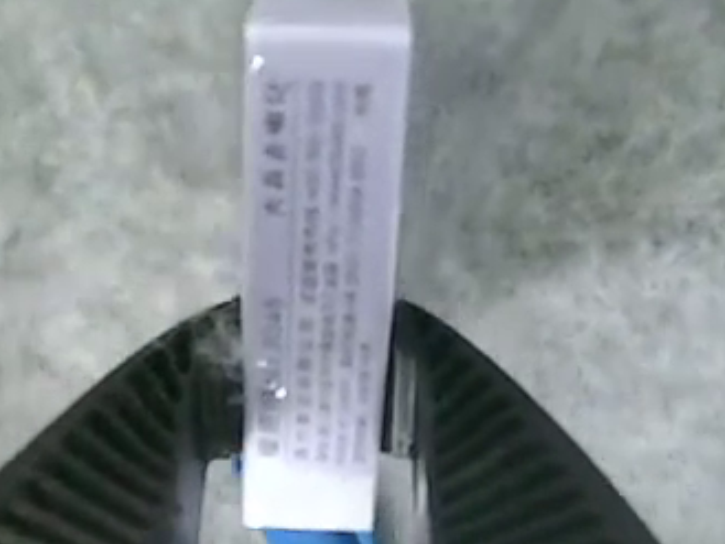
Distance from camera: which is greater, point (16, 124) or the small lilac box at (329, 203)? The more distant is point (16, 124).
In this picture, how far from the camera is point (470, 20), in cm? I'd estimate 13.0 cm.
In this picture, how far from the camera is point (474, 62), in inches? Its depth is about 5.2 in.
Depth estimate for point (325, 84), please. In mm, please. It's 98 mm away.
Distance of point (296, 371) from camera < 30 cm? yes
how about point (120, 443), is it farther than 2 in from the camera yes
